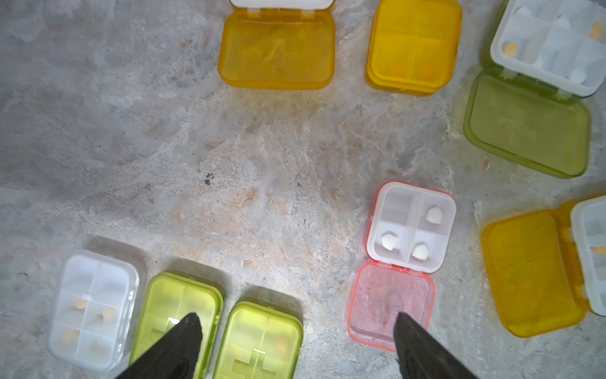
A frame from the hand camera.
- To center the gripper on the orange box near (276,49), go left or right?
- To grasp the orange box near (276,49), the jaws have to slide left.
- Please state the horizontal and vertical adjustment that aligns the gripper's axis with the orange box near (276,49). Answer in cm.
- To line the gripper up with the orange box near (276,49) in its own frame, it should move 1.8 cm left and 11.7 cm up.
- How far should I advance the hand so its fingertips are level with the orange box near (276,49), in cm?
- The forward offset of the orange box near (276,49) from the gripper's fingertips along the tool axis is 17.5 cm.
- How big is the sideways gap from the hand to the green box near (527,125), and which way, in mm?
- With respect to the gripper tips, the lateral displacement of the green box near (527,125) is 210 mm right.
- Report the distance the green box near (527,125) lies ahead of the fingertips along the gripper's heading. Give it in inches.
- Along the tool axis, the green box near (527,125) sits beyond the tool tip by 5.5 in.
